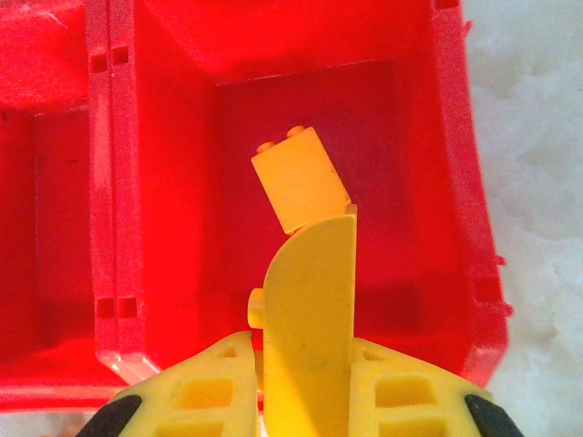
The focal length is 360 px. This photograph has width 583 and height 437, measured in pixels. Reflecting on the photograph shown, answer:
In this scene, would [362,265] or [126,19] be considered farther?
[362,265]

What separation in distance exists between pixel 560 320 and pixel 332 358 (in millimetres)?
150

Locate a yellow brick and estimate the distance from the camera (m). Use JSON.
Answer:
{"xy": [301, 187], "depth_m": 0.157}

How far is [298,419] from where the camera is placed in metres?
0.076

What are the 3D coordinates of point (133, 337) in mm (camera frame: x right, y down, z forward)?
(-52, 38, 118)

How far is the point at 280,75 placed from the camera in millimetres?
195

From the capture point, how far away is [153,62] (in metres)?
0.137

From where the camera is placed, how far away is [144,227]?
123mm

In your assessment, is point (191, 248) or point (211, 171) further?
point (211, 171)

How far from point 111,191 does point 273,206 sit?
6.5cm

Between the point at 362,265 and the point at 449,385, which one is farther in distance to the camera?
the point at 362,265

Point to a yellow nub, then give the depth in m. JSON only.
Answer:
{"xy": [258, 309], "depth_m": 0.078}

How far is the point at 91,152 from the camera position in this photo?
128mm

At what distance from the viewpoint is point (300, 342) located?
7.5 centimetres

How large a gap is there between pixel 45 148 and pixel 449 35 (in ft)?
0.754

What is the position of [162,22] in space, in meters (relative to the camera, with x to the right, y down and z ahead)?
(-0.052, -0.081, 0.143)

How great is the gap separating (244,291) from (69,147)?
0.141 m

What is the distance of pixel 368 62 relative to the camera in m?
0.187

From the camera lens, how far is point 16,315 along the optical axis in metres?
0.199
